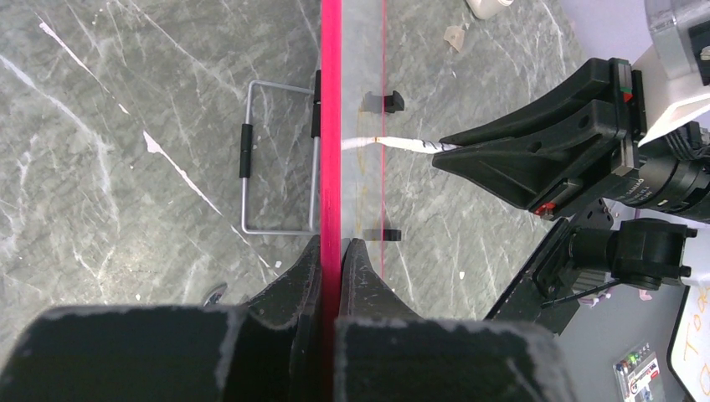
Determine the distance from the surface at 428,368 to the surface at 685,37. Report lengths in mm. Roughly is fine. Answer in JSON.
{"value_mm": 208}
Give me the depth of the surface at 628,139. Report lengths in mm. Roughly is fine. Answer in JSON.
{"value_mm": 198}
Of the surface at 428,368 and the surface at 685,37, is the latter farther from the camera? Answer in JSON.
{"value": true}
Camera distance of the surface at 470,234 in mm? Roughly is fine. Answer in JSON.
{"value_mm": 482}
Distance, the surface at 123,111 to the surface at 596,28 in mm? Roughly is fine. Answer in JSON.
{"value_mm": 687}
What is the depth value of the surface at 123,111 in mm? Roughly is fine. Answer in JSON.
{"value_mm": 316}
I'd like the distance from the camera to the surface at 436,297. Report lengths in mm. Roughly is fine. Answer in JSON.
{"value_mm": 458}
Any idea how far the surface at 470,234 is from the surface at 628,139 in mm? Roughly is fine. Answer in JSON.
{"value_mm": 295}
